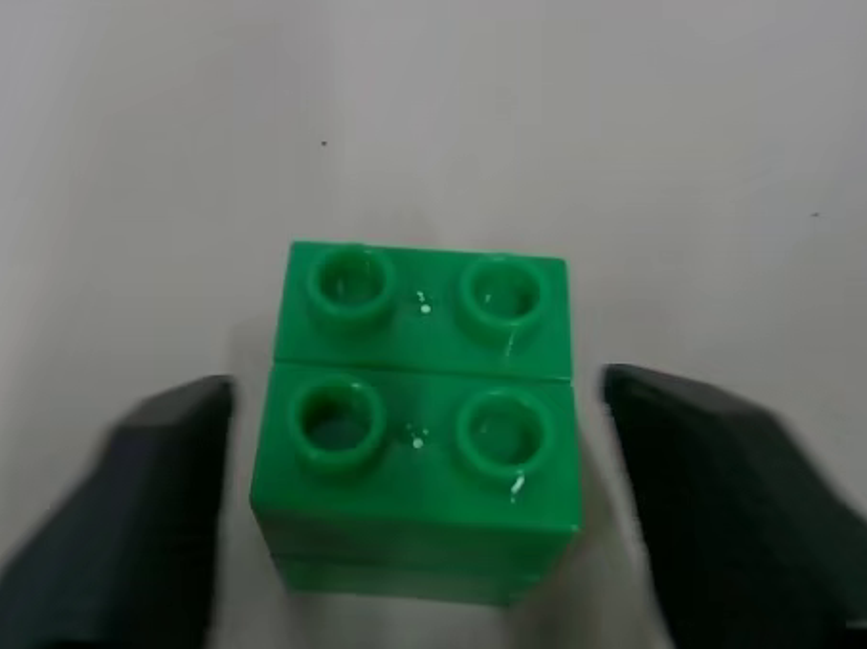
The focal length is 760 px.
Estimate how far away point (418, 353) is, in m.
0.087
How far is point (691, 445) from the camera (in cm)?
8.3
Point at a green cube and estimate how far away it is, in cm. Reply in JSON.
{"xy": [418, 462], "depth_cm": 8.1}
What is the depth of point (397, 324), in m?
0.089
